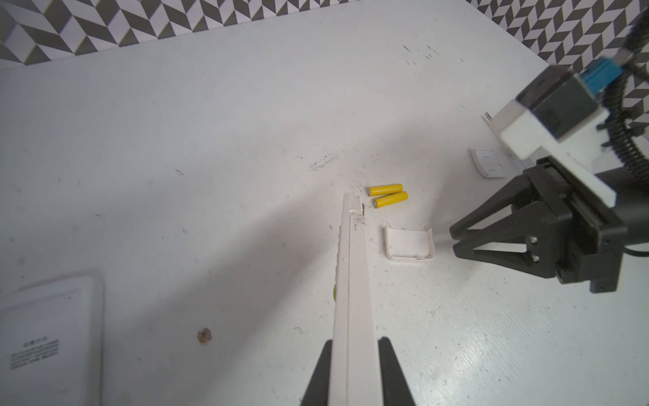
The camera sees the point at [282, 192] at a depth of 26 cm.
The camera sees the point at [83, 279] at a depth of 19 cm.
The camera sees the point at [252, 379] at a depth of 18 cm.
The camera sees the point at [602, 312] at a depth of 27 cm.
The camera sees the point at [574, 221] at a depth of 16 cm.
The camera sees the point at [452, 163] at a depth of 33 cm.
